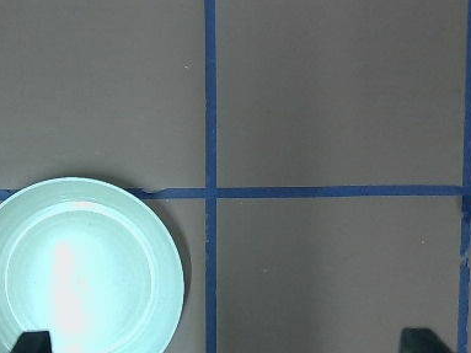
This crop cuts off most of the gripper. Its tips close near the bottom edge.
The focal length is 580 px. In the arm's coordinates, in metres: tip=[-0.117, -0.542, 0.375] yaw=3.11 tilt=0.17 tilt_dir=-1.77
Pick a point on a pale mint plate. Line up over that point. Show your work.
Pale mint plate: pixel (73, 260)
Spot straight below the gripper: (195, 229)
Gap right in the picture ≈ -0.113 m
Gap up in the picture ≈ -0.027 m
Picture right, in the arm's axes = (cos(yaw), sin(yaw)) = (cos(3.11), sin(3.11)) = (-1.000, 0.032)
Picture up, in the arm's axes = (-sin(yaw), cos(yaw)) = (-0.032, -1.000)
Move = gap right * picture right + gap up * picture up = -0.113 * (-1.000, 0.032) + (-0.027) * (-0.032, -1.000) = (0.114, 0.023) m
Goal = tip + move = (-0.117, -0.542) + (0.114, 0.023) = (-0.003, -0.519) m
Distance to move = sqrt(0.114^2 + 0.023^2) = 0.116 m
Lined up to begin with (within 0.02 m)? 0.116 >= 0.02, so no
